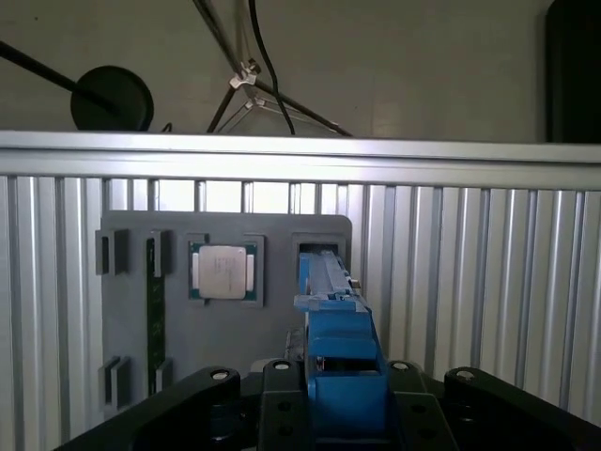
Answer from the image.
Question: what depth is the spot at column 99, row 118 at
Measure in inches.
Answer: Approximately 42.9 inches

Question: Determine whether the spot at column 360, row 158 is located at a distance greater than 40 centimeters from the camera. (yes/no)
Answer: No

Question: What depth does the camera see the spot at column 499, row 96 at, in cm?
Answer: Approximately 112.2 centimeters

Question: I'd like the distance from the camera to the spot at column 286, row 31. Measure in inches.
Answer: Approximately 43.9 inches

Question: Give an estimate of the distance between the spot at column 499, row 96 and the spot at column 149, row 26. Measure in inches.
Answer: Approximately 42.5 inches

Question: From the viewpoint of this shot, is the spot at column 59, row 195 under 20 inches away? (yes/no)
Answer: Yes

